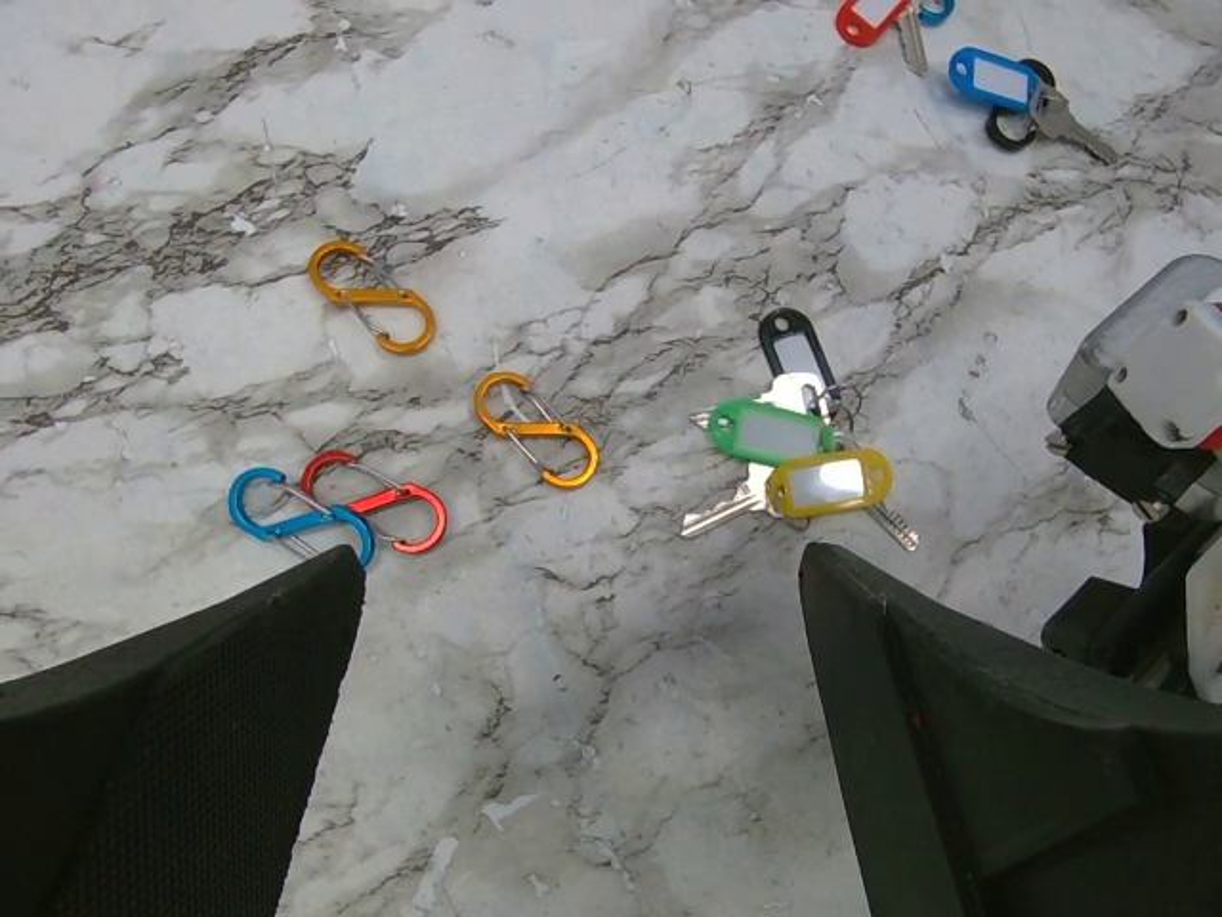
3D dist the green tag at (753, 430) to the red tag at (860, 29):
20 cm
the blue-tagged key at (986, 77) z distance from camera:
32 cm
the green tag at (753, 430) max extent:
5 cm
